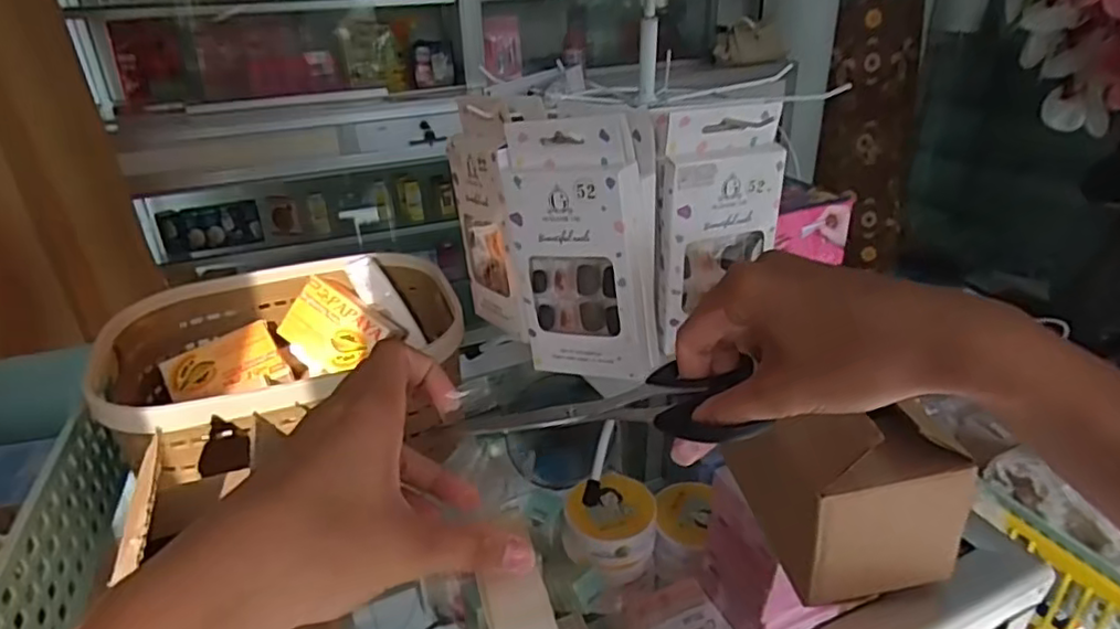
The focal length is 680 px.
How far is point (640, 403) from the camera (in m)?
0.30
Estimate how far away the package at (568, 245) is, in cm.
37.0
